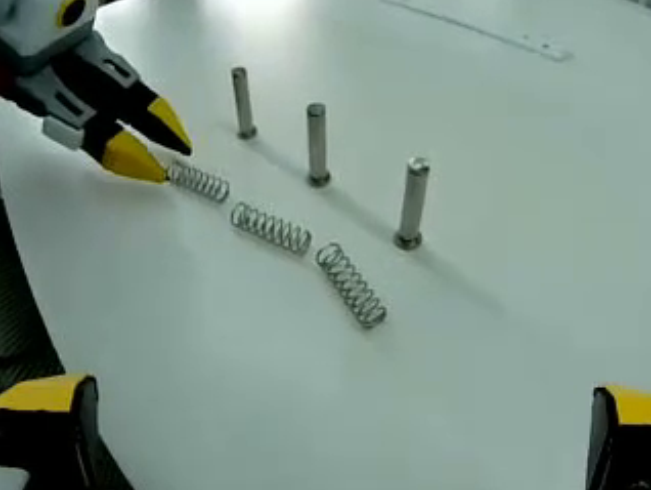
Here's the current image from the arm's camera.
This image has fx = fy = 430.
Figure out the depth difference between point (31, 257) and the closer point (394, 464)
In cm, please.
The gap is 7.8 cm.
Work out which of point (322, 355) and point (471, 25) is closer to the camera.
Point (322, 355).
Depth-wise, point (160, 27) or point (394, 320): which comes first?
Point (394, 320) is in front.
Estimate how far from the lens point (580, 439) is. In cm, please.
I'd estimate 17.1 cm.
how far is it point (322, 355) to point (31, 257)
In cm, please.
Around 21.0 cm, point to point.
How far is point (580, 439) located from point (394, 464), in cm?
It comes to 9.2 cm.
